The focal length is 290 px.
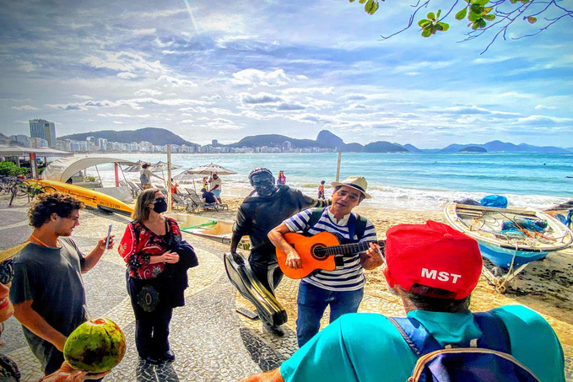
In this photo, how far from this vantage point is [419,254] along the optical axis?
40.3 inches

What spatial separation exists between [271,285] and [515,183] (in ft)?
144

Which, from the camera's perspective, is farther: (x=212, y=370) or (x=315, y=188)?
(x=315, y=188)

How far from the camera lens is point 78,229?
27.4 ft

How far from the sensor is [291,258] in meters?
2.57

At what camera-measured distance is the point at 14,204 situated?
10648 mm

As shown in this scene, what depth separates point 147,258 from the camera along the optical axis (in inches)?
106

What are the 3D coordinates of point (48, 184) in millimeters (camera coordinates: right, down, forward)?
(-9105, -237, 11441)

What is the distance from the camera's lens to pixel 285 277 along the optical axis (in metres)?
5.47

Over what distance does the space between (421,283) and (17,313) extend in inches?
87.4

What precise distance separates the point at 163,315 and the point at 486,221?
29.6ft

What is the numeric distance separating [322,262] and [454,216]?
6.73 meters

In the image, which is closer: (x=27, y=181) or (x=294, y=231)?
(x=294, y=231)

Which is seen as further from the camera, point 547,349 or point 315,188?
point 315,188

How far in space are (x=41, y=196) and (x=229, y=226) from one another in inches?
274

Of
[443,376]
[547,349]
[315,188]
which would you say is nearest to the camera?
[443,376]

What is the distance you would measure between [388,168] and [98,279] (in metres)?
60.8

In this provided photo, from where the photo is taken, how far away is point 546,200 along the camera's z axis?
83.5 ft

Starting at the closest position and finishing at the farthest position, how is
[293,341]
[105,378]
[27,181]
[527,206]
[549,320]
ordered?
[105,378] < [293,341] < [549,320] < [27,181] < [527,206]

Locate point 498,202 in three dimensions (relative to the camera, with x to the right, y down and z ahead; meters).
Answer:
(7.27, 0.42, 9.97)

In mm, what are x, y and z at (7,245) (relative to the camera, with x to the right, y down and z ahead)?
(-5826, 1157, 6227)

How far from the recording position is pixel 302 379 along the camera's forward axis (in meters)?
0.98

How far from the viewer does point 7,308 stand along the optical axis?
4.04 feet
